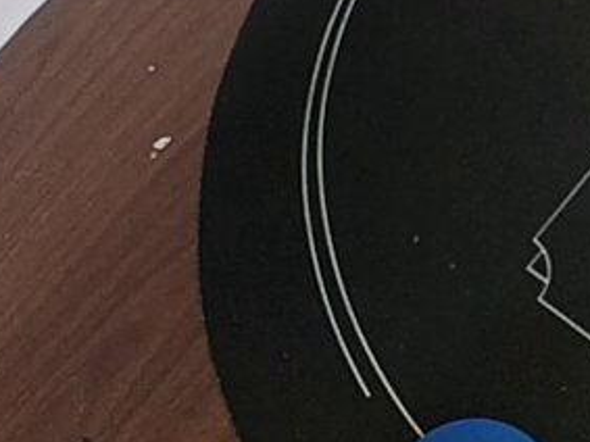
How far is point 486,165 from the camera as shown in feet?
0.748

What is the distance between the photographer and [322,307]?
234mm

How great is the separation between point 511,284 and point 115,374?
0.151 metres

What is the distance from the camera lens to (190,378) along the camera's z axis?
0.247 metres

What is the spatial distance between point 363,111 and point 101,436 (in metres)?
0.159

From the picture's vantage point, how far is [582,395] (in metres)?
0.184

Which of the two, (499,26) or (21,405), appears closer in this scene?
(499,26)

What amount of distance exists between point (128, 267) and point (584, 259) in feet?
0.576

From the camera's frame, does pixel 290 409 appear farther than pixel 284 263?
No

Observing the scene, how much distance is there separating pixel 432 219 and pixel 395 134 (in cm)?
3.8

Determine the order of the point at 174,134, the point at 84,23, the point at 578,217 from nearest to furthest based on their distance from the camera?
the point at 578,217 → the point at 174,134 → the point at 84,23

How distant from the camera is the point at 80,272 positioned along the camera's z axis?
29.2 centimetres

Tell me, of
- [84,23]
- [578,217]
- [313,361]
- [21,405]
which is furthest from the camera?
[84,23]

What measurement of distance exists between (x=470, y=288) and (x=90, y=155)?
0.633 feet

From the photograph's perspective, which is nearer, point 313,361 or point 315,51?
point 313,361

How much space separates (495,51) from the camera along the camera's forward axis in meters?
0.246

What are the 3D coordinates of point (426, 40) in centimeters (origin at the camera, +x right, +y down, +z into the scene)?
(5.1, -7.0, 26.2)

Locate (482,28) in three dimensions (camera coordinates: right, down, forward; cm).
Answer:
(7.1, -7.3, 25.3)

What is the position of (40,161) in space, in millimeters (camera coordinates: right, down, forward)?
(-128, -27, 337)

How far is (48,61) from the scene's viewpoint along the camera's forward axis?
374mm

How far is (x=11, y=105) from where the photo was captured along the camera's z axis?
0.372 meters

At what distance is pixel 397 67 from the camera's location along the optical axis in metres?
0.262
